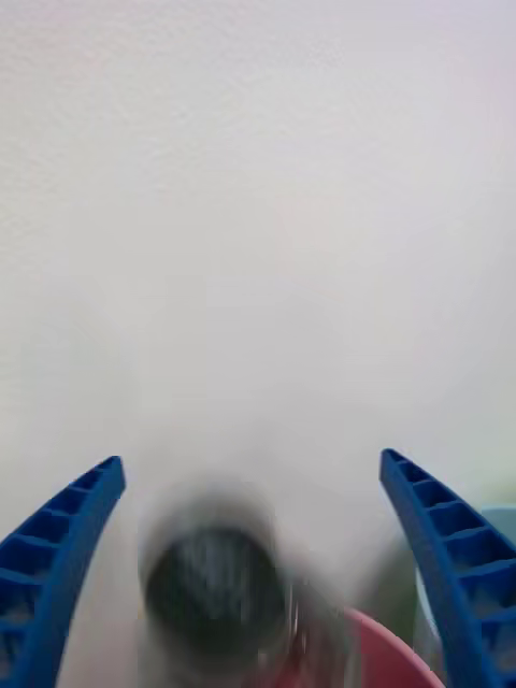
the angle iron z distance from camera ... not in frame
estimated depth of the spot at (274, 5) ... 202 mm
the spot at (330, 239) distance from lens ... 240 mm
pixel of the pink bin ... (377, 651)
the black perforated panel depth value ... no black perforated panel visible
